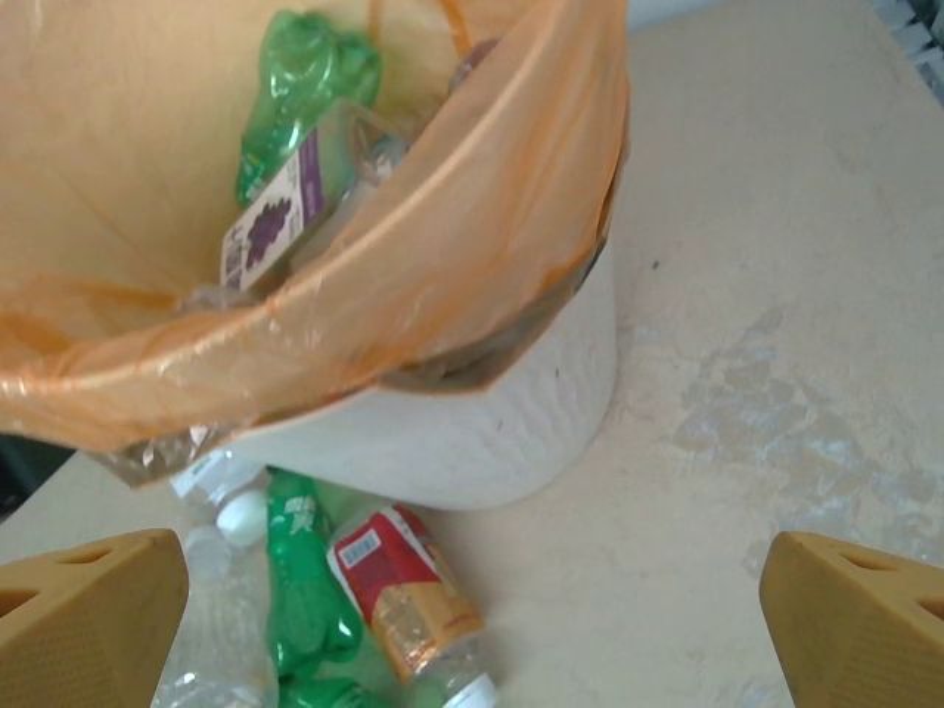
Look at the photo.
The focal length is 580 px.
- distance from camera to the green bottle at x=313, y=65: 0.29 meters
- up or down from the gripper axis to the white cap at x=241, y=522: down
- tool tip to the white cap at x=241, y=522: 0.37 meters
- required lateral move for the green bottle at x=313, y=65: left
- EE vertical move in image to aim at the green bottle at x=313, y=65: up
